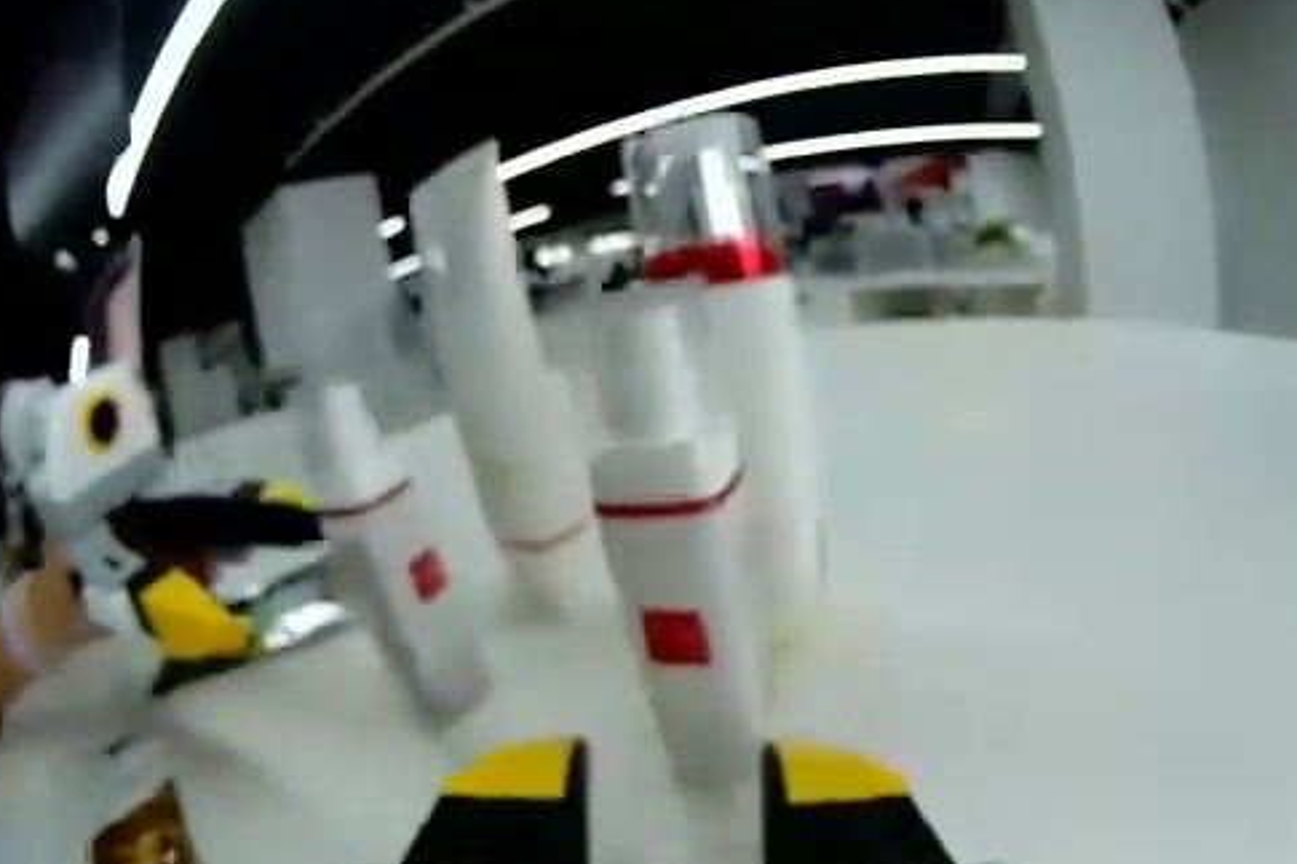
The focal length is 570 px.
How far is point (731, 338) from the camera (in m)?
0.15
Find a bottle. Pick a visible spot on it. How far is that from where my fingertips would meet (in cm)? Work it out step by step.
Where the fingertips would meet: at (728, 729), depth ≈ 12.8 cm
Bottle: at (667, 472), depth ≈ 11.0 cm
Ahead = object depth - fingertip depth = 11.0 - 12.8 = -1.8 cm
Right of the fingertips ≈ -1.4 cm
Down from the fingertips ≈ -6.0 cm
Straight-line distance = √(ahead² + right² + down²) = √((-1.8)² + (-1.4)² + (-6.0)²) = 6.4 cm
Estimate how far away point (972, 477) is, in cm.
29.8
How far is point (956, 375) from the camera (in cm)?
50.8
